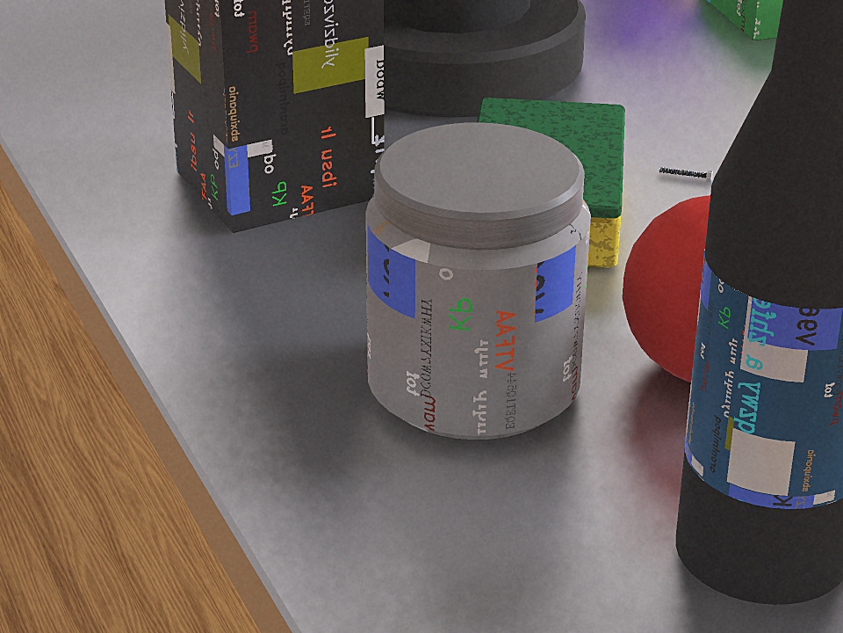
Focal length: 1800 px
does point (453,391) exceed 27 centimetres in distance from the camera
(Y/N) Y
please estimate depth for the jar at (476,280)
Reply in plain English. Around 64 centimetres.
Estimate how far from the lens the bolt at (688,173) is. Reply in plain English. Roughly 86 centimetres.
